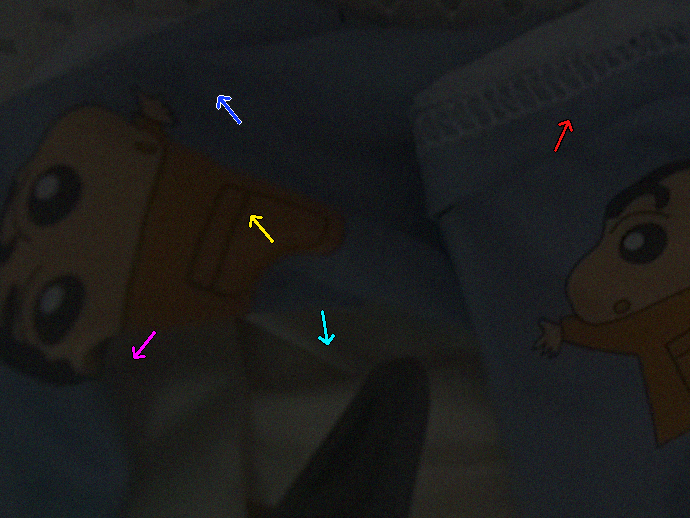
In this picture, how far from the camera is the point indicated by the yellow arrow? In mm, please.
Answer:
approximately 118 millimeters
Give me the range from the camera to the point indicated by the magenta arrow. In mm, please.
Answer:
approximately 123 millimeters
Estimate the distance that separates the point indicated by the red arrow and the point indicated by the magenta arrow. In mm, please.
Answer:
approximately 70 millimeters
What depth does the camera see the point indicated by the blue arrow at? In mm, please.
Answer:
approximately 127 millimeters
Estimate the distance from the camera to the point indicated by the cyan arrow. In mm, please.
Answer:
approximately 132 millimeters
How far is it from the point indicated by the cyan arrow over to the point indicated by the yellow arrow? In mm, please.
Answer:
approximately 26 millimeters
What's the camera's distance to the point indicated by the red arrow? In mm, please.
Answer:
approximately 121 millimeters
